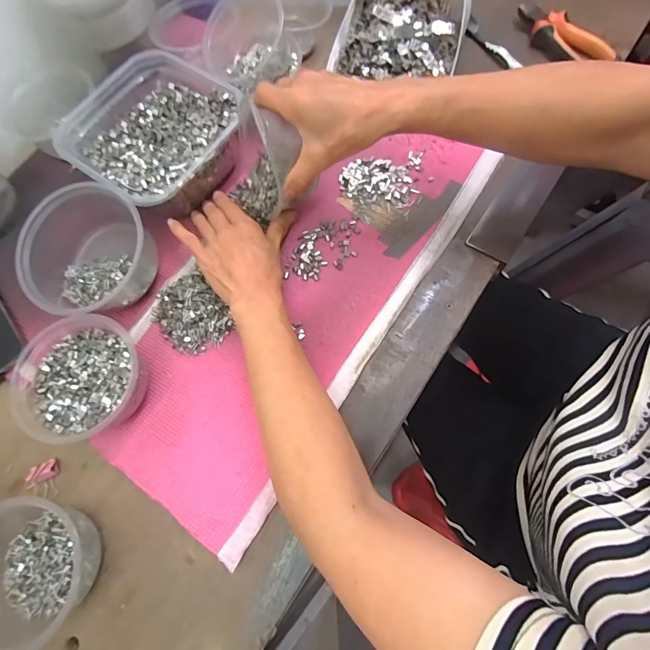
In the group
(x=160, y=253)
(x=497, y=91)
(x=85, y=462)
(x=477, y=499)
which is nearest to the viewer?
(x=497, y=91)

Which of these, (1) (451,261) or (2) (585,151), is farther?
(1) (451,261)

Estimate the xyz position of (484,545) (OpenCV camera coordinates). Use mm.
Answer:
(201, 276, 482)

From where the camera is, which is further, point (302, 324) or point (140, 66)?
point (140, 66)

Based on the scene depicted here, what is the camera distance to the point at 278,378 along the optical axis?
308mm

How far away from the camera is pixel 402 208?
442mm

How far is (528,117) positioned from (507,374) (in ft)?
1.27

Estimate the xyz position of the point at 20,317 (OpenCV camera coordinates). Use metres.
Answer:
(-0.350, -0.009, 0.440)

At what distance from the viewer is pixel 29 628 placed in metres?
0.32

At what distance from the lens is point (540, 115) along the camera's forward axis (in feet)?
0.97

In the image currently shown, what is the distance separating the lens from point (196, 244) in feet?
1.31

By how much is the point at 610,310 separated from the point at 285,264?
1.13 m

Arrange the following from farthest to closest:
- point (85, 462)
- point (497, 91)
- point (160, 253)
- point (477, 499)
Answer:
point (477, 499), point (160, 253), point (85, 462), point (497, 91)

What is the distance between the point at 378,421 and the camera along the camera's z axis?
378 mm

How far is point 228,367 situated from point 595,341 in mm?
486

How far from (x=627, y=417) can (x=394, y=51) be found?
46.5 centimetres

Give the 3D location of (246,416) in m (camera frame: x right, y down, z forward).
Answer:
(-0.080, 0.092, 0.387)

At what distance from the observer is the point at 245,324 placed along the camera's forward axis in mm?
351

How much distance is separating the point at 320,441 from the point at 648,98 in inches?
13.40

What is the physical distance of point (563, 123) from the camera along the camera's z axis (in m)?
0.30

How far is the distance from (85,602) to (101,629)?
0.03m

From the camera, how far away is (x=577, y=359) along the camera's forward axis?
1.747 feet

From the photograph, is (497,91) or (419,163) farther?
(419,163)
